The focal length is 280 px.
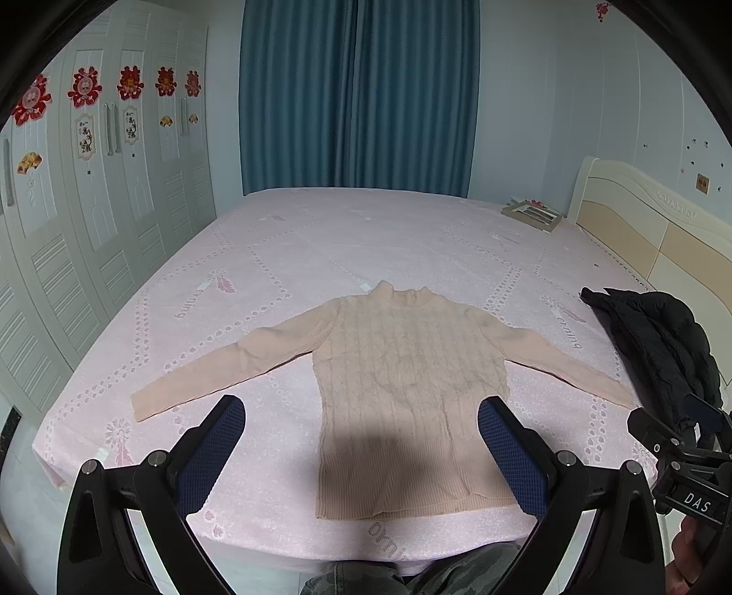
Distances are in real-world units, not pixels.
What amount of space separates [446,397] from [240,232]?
95.8 centimetres

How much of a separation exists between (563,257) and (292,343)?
117.8 cm

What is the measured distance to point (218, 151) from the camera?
1996 mm

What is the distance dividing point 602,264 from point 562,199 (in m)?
1.121

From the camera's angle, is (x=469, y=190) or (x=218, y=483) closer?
(x=218, y=483)

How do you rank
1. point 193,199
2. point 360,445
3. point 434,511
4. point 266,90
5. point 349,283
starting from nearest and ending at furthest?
point 434,511 → point 360,445 → point 349,283 → point 266,90 → point 193,199

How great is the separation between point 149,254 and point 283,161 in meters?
1.283

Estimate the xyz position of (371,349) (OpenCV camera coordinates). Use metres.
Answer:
(0.017, 0.064, 0.535)

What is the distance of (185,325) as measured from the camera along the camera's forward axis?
0.569 meters

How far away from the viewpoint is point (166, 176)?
1.489m

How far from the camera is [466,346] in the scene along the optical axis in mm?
556

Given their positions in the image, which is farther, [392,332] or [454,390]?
[392,332]

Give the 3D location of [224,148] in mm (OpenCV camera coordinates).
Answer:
(-1246, -1517, 1984)

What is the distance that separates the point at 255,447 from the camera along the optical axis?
0.364m

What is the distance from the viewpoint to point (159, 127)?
1230 mm

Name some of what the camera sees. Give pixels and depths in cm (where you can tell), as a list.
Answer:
- small peach cable-knit sweater [407, 380]
- black puffer jacket [659, 338]
- pink bedspread [347, 247]: 89.6 cm

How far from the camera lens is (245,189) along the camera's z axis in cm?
214.8

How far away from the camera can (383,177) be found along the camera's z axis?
2066 mm
